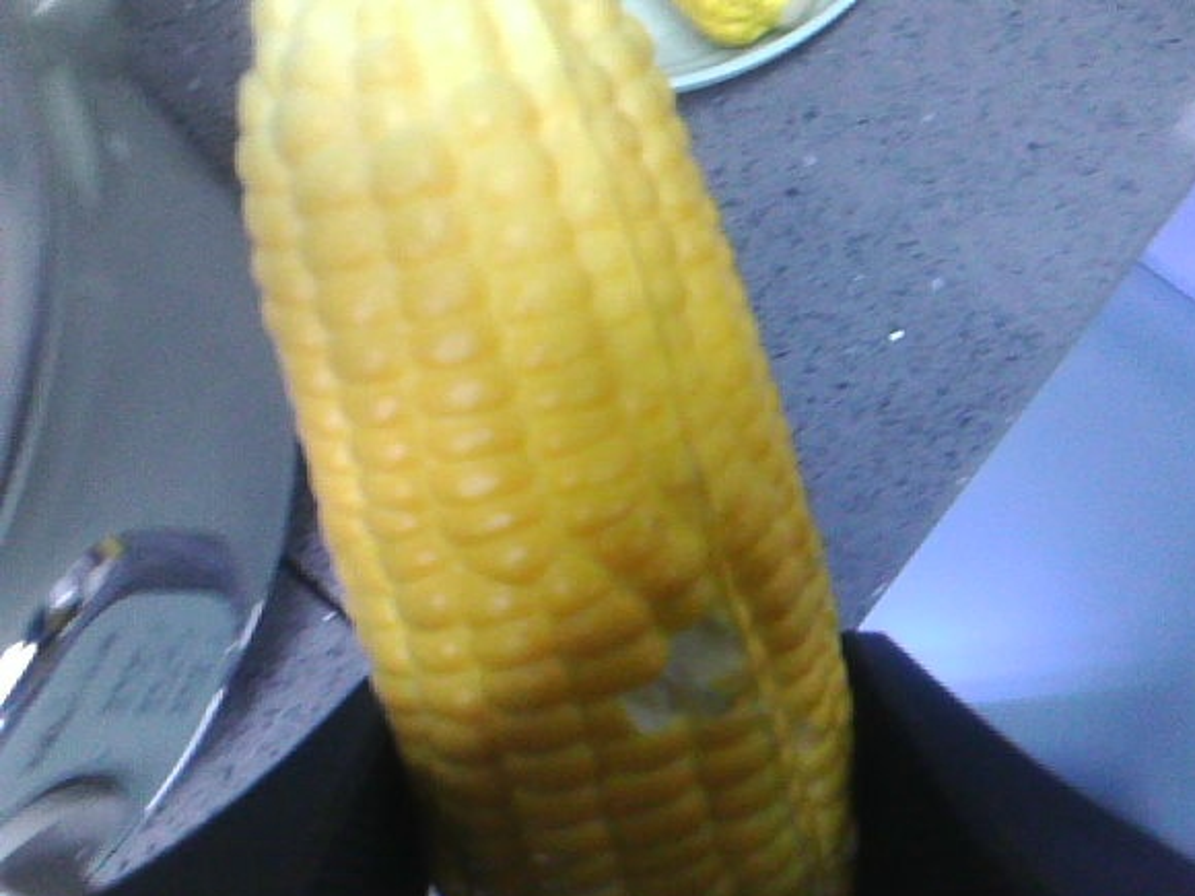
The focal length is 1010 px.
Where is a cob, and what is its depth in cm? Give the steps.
Location: (569, 530)
Edges: (334, 558), (786, 430)
Size in pixels = √((786 - 334)² + (558 - 430)²) = 470 px
Real size ≈ 4.2 cm
Distance = focal length · real size / size in pixels = 1010 · 4.2 / 470 = 9.0 cm
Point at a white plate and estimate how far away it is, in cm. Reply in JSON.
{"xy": [693, 62], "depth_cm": 31.5}
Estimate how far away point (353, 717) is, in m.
0.097
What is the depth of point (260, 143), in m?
0.081
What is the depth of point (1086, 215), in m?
0.314
